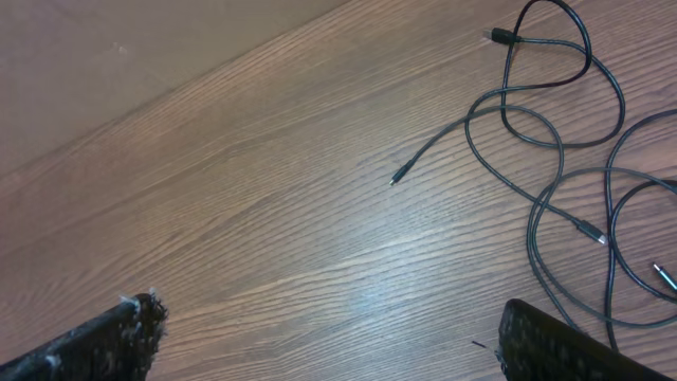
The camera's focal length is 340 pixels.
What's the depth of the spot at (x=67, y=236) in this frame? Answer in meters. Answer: Roughly 0.599 m from the viewpoint.
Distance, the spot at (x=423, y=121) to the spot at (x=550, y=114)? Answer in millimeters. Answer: Estimated: 149 mm.
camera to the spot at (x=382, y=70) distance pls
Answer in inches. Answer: Around 19.4 in.
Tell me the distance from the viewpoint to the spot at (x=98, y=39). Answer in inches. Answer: It's 18.9 in away.
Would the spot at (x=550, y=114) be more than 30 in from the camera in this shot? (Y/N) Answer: N
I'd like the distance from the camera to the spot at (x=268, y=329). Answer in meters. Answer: It's about 0.452 m away.
